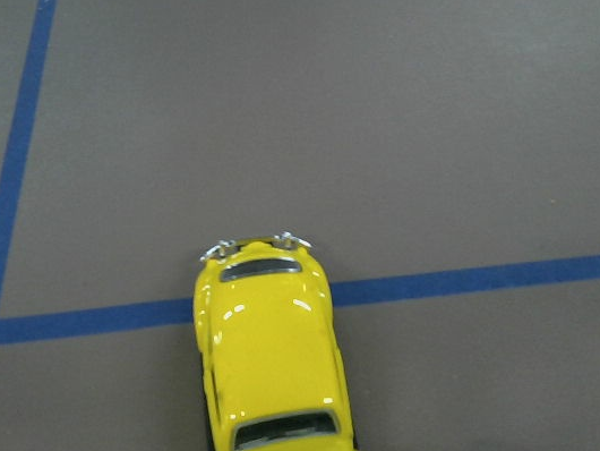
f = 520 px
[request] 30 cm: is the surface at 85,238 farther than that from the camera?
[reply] No
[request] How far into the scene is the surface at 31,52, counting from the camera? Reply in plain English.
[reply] The camera depth at the surface at 31,52 is 25.8 cm.
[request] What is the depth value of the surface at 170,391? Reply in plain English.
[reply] Looking through the camera, the surface at 170,391 is about 17.5 cm away.
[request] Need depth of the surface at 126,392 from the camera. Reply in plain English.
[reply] The distance from the camera to the surface at 126,392 comes out to 17.4 cm.
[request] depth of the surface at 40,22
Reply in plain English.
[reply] The distance from the camera to the surface at 40,22 is 27.1 cm.
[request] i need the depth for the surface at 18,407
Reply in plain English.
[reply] The distance between the lens and the surface at 18,407 is 17.1 cm.
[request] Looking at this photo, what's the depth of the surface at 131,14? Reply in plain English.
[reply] The surface at 131,14 appears at a camera distance of 27.4 cm.
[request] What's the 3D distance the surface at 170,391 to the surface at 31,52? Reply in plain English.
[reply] From the surface at 170,391 to the surface at 31,52 it is 19.1 cm.
